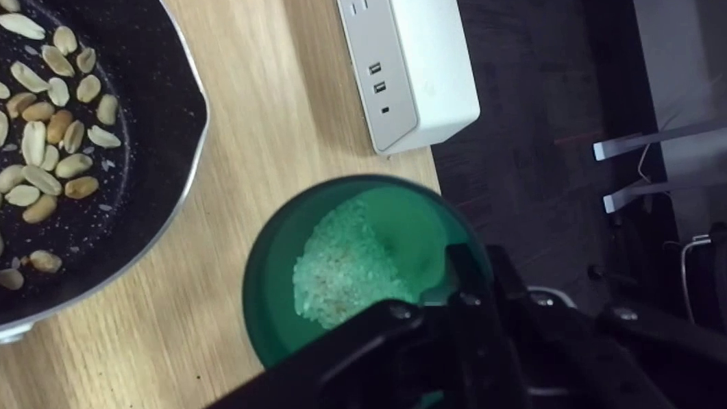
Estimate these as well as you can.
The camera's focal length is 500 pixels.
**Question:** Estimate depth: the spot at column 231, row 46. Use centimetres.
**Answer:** 32 cm

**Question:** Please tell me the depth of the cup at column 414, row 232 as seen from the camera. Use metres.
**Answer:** 0.17 m

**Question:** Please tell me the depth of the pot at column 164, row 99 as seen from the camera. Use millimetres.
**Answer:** 243 mm

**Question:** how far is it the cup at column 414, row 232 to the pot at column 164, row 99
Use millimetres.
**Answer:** 144 mm

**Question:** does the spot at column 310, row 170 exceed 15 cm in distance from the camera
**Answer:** Yes

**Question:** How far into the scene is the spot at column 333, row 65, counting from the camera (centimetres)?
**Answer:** 38 cm

